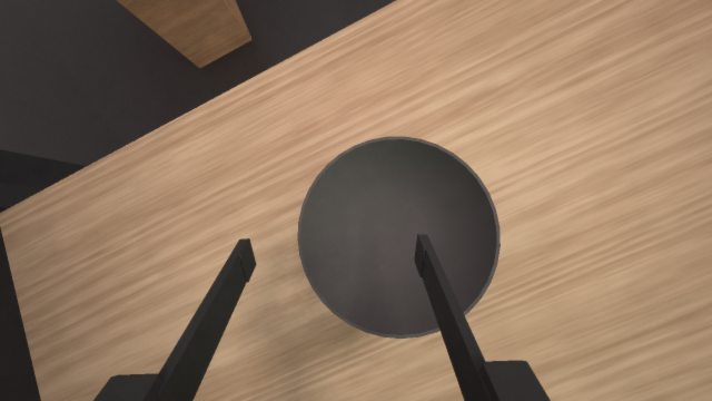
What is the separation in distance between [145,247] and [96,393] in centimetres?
19.2

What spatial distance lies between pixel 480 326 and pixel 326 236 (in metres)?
0.190

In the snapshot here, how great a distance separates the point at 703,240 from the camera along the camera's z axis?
0.252 metres

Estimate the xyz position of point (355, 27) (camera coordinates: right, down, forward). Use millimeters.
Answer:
(-1, -219, 324)

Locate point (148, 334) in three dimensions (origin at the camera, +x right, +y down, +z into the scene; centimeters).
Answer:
(-26.2, 16.9, 32.3)

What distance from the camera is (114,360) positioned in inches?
12.85

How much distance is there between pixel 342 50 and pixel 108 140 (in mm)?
1774

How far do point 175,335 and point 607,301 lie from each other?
0.488m

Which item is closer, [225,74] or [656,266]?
[656,266]

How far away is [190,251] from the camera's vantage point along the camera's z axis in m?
0.326

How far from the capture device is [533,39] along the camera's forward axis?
29.3cm

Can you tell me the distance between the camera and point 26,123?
1529 millimetres

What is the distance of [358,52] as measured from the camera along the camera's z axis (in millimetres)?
320

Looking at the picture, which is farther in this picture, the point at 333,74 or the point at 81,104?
the point at 81,104

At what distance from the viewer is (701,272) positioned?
9.85 inches

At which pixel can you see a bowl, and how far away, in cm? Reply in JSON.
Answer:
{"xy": [382, 227], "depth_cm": 29.2}

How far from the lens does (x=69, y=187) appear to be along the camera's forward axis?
36.0cm

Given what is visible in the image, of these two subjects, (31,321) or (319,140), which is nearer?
(319,140)
